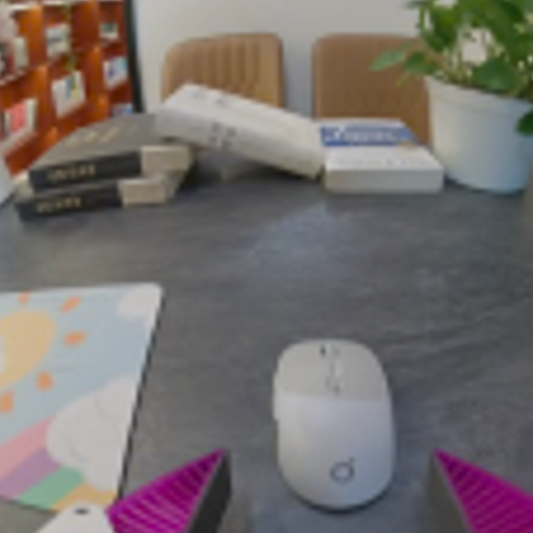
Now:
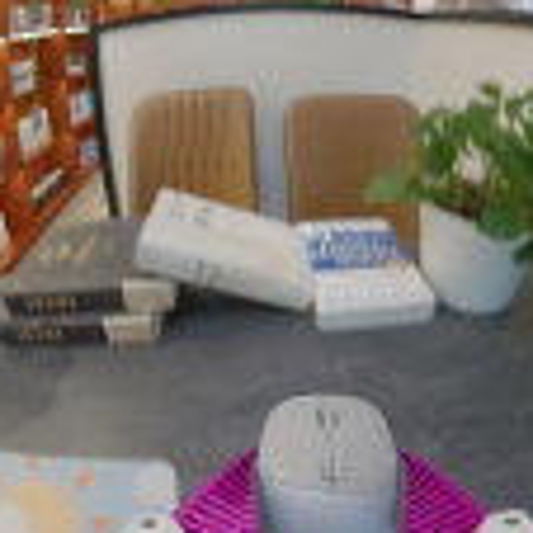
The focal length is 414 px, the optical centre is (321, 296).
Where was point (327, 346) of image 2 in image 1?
[334, 203]
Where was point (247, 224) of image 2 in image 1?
[266, 111]
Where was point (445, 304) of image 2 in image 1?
[455, 181]
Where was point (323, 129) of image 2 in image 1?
[348, 63]
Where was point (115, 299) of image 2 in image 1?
[133, 164]
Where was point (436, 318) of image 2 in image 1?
[445, 190]
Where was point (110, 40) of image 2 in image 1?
out of view
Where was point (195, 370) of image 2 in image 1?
[201, 219]
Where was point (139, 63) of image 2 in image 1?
[171, 13]
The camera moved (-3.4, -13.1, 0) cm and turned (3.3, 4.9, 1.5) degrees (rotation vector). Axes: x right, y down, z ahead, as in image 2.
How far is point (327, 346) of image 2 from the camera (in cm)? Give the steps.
In image 1: (334, 203)
Lens distortion: small
Corrected for the turn = (334, 203) rotated by (-3.3, -4.9, -1.5) degrees = (297, 228)
Parallax in y = 228 − 346 = -118 px
Pixels from centre = 228 − 296 = -68 px
Depth = (focal length × move down − pixels from centre × move ahead) ÷ parallax = (414 × (-13.1) − (-68) × 0) ÷ (-118) = (-5423.4 − 0) ÷ (-118) = -5423.4 ÷ (-118) = 46.0 cm
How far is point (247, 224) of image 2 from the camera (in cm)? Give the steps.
In image 1: (266, 111)
Lens distortion: too large to triangulate
Depth ≈ 54.2 cm
